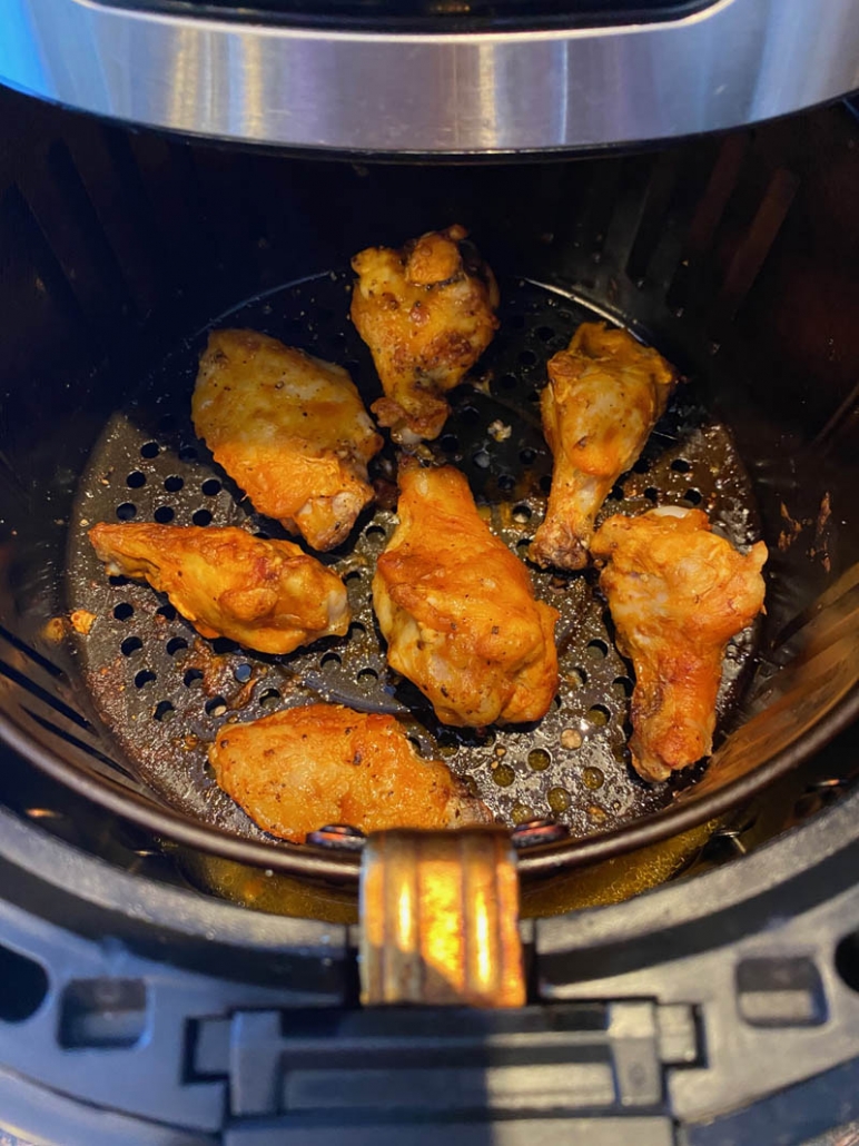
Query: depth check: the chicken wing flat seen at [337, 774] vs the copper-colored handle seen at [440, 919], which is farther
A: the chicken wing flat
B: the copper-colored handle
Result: A
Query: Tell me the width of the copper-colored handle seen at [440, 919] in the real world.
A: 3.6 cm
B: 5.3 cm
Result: A
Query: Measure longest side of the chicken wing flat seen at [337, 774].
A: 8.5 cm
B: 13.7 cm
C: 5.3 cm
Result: A
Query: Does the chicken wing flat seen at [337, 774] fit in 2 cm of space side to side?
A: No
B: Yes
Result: A
